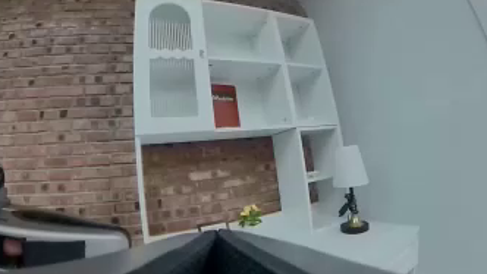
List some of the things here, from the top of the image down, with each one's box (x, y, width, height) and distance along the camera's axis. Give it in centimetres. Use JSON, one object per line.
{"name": "red book", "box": [211, 84, 30, 43], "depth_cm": 111.3}
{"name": "white table lamp", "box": [333, 145, 37, 89], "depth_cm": 88.2}

